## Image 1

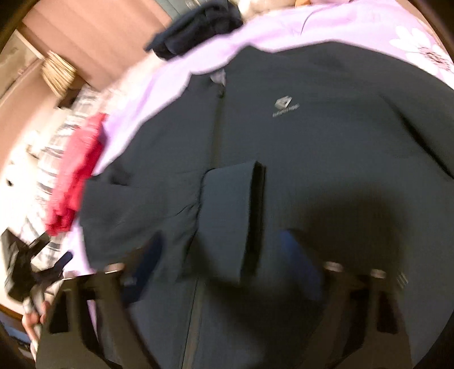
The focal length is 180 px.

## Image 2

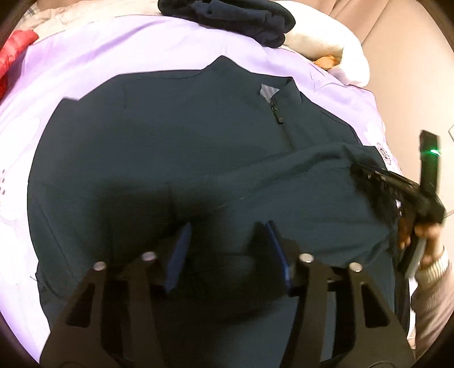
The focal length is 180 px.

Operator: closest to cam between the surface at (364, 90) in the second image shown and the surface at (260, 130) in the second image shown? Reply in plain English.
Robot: The surface at (260, 130) in the second image shown is closest.
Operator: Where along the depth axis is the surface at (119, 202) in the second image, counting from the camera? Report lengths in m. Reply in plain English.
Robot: Roughly 0.111 m.
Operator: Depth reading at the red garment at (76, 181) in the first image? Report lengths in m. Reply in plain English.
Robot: Approximately 0.501 m.
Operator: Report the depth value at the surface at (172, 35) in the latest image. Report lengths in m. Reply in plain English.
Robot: That's 0.226 m.
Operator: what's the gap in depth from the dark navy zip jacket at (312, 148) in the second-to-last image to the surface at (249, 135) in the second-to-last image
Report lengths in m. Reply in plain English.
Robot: About 0.060 m.
